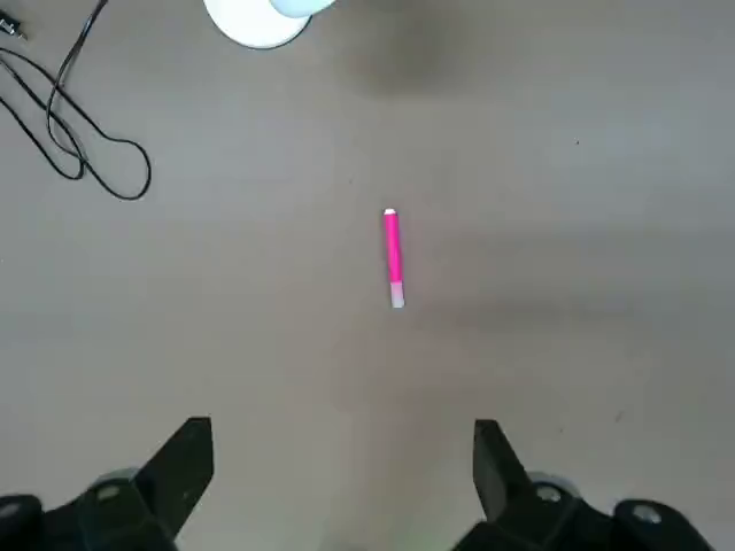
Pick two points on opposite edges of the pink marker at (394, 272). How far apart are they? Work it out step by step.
Actual size ≈ 13.3 cm
Edge pixels: (390, 209), (397, 307)
Size in pixels = √((397 − 390)² + (307 − 209)²) = 98 px
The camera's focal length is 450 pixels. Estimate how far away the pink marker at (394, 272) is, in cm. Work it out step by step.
Depth = focal length × actual size / size in pixels = 450 × 13.3 / 98 = 61.1 cm
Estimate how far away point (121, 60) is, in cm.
55.8
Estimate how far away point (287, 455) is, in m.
0.66
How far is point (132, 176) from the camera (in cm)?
58.5
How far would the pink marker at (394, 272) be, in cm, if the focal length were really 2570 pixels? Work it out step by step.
Depth = focal length × actual size / size in pixels = 2570 × 13.3 / 98 = 348.8 cm
